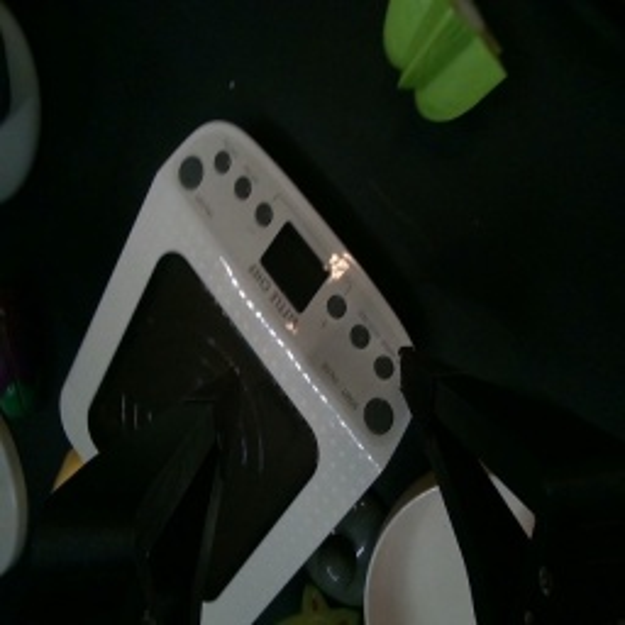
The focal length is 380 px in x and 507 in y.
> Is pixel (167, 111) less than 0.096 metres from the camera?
No
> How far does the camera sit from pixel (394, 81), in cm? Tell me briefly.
Pixel (394, 81) lies at roughly 17.8 centimetres from the camera.
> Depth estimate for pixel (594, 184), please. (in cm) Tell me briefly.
The camera is separated from pixel (594, 184) by 15.7 centimetres.
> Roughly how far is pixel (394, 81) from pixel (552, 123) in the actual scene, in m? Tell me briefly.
The estimated distance from pixel (552, 123) to pixel (394, 81) is 0.069 metres.
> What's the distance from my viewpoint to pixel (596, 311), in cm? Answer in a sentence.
The estimated depth of pixel (596, 311) from the camera is 16.1 centimetres.
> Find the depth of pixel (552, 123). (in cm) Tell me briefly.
The distance between the lens and pixel (552, 123) is 15.8 centimetres.
